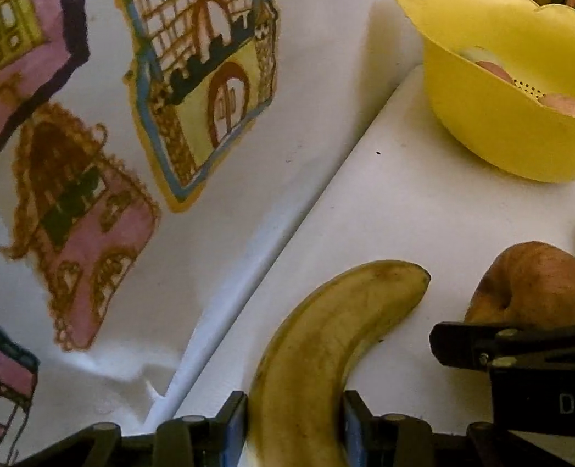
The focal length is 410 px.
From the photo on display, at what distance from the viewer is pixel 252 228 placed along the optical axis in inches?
7.36

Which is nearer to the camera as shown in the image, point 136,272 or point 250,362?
point 136,272

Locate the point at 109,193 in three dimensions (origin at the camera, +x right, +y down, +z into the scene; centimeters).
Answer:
(-4.6, -1.2, 9.8)

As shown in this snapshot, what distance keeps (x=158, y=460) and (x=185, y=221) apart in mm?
81

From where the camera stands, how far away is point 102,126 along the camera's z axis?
0.091m

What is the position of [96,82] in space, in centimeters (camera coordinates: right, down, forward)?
(-4.5, -3.7, 8.5)

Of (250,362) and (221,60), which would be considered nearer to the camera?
(221,60)

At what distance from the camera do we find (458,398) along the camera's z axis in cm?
16.1

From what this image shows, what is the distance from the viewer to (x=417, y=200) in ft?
0.823

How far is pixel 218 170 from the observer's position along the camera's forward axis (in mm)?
146

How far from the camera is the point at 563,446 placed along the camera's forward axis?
0.139 m

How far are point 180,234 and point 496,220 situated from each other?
0.663ft

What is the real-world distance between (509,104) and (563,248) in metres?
0.101

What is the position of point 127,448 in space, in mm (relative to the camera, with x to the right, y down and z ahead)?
(-40, 51, 83)

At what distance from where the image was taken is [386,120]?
31.4cm

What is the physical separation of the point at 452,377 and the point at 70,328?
0.160 metres

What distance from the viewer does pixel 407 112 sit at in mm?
322

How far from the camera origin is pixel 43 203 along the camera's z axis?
7.8 centimetres

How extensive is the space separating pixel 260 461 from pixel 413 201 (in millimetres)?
185

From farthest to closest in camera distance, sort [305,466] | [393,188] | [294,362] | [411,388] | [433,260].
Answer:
[393,188], [433,260], [411,388], [294,362], [305,466]

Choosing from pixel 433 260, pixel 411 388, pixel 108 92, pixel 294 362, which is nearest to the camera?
pixel 108 92

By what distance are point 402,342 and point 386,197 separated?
102mm

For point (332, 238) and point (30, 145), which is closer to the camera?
point (30, 145)
